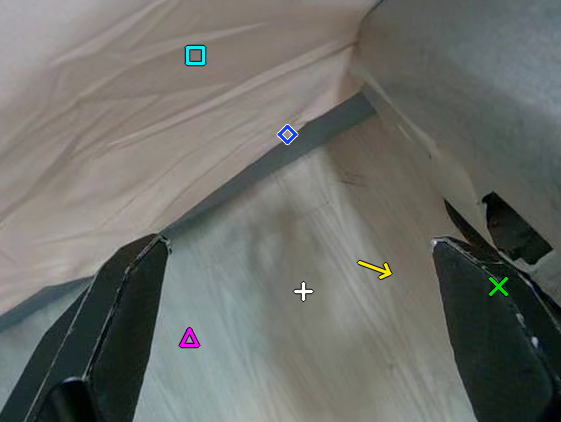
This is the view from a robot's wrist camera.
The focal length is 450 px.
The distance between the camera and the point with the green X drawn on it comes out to 8 cm.
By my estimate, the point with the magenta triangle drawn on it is 56 cm from the camera.
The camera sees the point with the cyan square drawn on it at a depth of 19 cm.
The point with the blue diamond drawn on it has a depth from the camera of 30 cm.
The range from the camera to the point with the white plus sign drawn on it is 52 cm.
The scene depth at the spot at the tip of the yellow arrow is 49 cm.
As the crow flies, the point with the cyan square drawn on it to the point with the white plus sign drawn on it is 37 cm.
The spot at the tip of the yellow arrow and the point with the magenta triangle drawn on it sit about 26 cm from each other.
